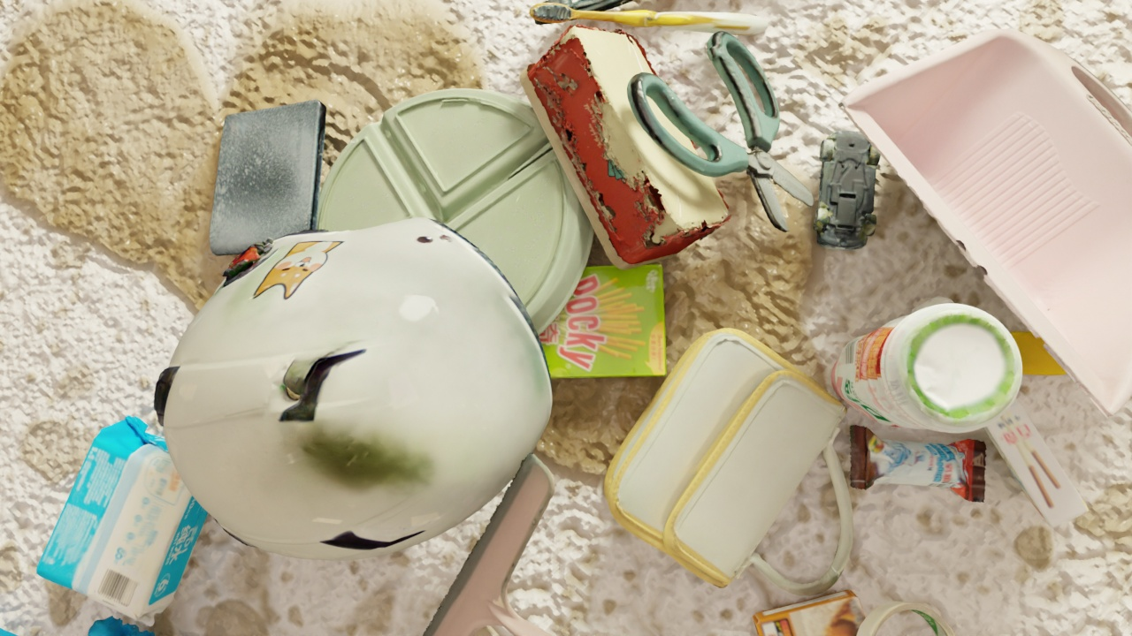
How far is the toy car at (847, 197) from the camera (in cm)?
60.2
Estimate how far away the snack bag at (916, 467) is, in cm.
57.3
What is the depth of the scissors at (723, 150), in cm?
58.7
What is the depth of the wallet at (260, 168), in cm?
64.2
